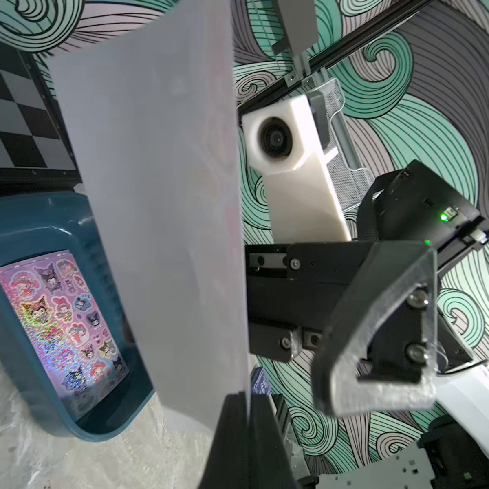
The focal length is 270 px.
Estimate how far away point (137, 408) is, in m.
0.308
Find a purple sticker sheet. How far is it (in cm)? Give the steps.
Position in the image: (45, 287)
Edges: (30, 258), (102, 398)
Size in pixels = √((102 − 30)² + (398 − 258)²) = 157 px
Actual size ≈ 17.9 cm
Distance from the camera = focal length × actual size ÷ size in pixels = 270 × 17.9 ÷ 157 = 30.8 cm
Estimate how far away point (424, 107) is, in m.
0.633
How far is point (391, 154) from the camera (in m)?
0.667
